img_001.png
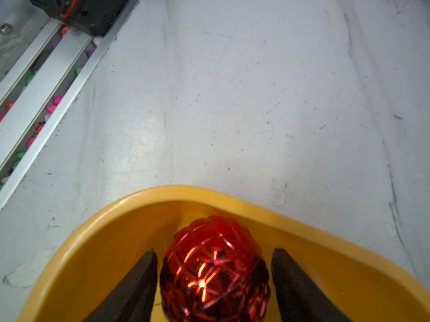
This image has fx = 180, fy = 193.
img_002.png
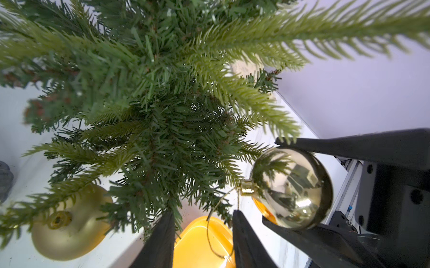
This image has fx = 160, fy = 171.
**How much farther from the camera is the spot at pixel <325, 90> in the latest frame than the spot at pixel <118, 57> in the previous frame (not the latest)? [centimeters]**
38.2

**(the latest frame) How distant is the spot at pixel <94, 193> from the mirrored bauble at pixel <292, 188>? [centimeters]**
16.1

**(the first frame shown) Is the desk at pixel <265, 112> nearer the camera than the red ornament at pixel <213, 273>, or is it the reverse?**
red ornament

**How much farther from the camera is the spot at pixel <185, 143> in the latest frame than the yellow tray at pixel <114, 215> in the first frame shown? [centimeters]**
8.1

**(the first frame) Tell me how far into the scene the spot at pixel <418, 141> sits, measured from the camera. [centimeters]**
16.3

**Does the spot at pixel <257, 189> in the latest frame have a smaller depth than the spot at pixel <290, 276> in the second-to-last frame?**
nope

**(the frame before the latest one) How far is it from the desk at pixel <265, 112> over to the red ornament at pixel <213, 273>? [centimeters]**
12.3

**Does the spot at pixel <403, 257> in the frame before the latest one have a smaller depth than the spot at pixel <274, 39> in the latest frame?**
nope

